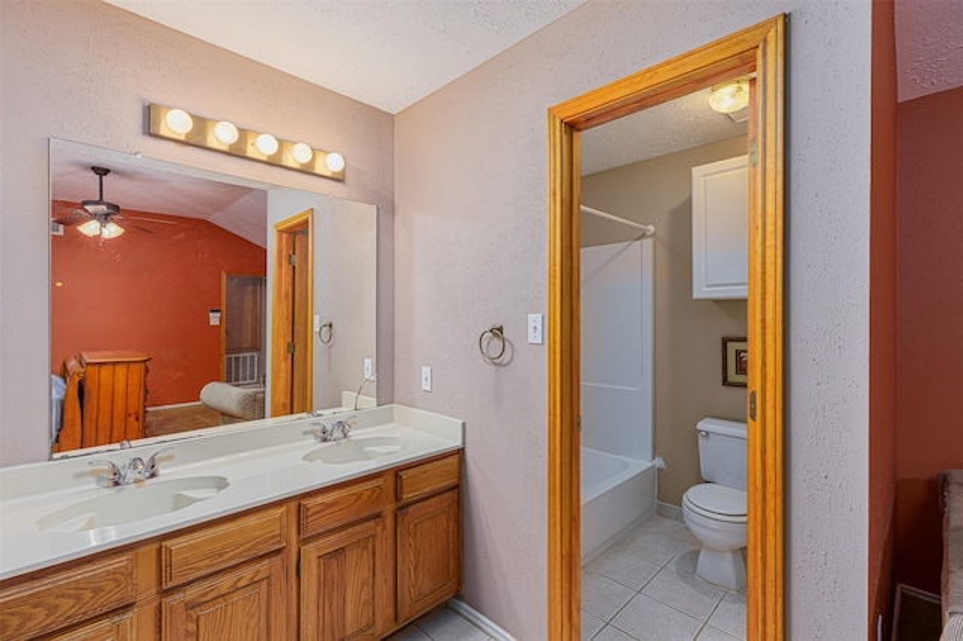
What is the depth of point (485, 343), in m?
1.964
